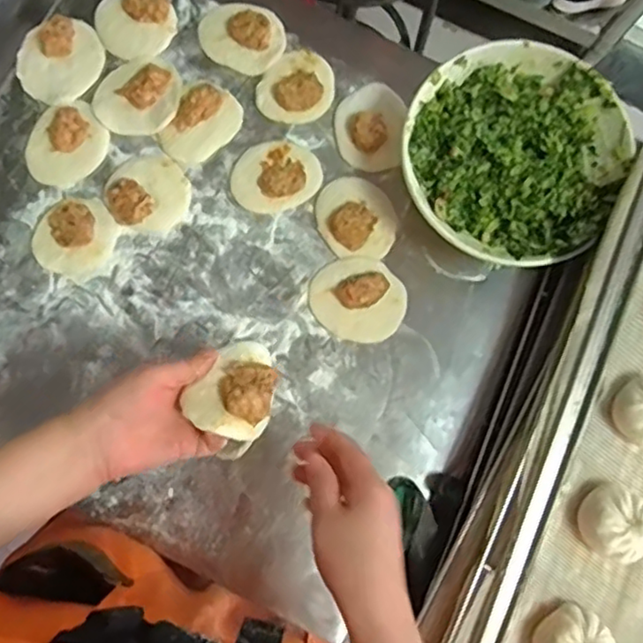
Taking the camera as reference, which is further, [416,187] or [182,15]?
[182,15]

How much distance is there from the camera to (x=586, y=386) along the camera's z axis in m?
0.565

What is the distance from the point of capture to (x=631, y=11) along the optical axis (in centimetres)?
129.0

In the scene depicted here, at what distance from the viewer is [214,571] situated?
63.2 cm

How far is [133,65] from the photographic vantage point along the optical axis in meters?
0.676

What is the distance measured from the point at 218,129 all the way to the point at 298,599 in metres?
0.494

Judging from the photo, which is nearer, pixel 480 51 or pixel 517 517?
pixel 517 517

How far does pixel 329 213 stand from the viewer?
26.51 inches

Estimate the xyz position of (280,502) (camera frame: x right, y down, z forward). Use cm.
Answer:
(-4.2, 18.0, 63.7)

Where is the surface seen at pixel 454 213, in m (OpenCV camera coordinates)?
(0.129, -0.105, 0.611)

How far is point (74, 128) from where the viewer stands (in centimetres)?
64.6

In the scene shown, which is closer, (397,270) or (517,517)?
(517,517)

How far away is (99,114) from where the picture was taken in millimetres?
666

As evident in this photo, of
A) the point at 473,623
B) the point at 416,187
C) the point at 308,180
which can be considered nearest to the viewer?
the point at 473,623

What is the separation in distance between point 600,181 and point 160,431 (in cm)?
48.4

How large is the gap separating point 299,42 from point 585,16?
97.7cm

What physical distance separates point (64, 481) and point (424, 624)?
340 millimetres

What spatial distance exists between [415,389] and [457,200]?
198 mm

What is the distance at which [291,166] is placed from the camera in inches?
26.21

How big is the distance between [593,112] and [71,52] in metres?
0.557

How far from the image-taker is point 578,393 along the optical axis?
566 millimetres

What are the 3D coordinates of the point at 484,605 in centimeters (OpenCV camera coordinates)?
(13.5, 23.6, 54.1)

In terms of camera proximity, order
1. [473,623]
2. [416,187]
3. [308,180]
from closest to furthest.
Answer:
[473,623], [416,187], [308,180]
